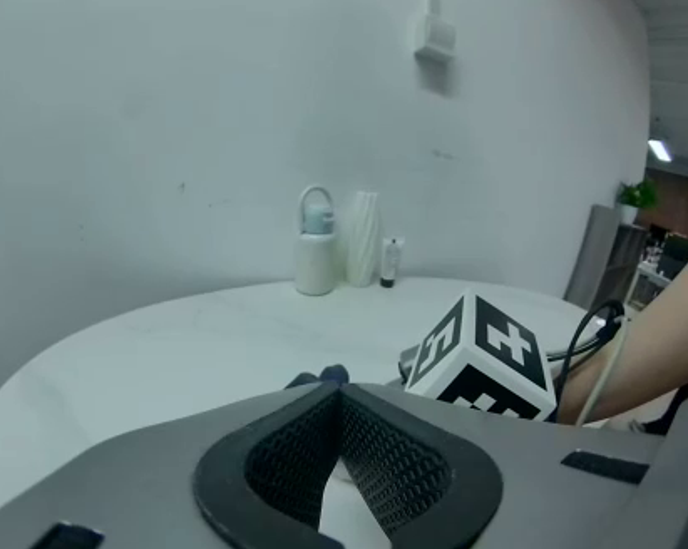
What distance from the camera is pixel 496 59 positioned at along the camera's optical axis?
0.49 meters

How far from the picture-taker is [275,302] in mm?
491

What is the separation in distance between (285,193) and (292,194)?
0.047 ft

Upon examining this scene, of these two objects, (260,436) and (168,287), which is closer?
(260,436)

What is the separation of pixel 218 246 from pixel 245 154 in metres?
0.20

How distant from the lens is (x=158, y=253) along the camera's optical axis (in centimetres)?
45.9

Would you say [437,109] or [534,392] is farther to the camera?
[437,109]

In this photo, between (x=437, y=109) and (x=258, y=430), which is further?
(x=437, y=109)

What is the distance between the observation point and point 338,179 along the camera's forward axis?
0.52m

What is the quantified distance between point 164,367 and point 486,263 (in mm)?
853

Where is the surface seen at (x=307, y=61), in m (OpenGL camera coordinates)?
(-0.068, 0.420, -0.399)

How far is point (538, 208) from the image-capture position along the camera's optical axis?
29.13 inches

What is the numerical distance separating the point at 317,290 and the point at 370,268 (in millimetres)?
132

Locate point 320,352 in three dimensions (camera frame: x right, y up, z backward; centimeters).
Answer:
(-3.5, -11.9, -37.7)

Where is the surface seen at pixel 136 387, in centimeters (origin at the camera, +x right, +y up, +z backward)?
(-26.9, -15.3, -25.8)

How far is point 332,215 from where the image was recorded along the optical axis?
1.564ft

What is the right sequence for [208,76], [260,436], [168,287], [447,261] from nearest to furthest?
[260,436], [208,76], [168,287], [447,261]

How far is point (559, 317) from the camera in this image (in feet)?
1.68

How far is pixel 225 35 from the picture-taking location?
1.091ft

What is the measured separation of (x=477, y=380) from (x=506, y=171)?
2.479ft

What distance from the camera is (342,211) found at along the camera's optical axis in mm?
545

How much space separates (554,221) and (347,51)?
3.020 feet

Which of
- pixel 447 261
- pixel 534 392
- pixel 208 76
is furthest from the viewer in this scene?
pixel 447 261
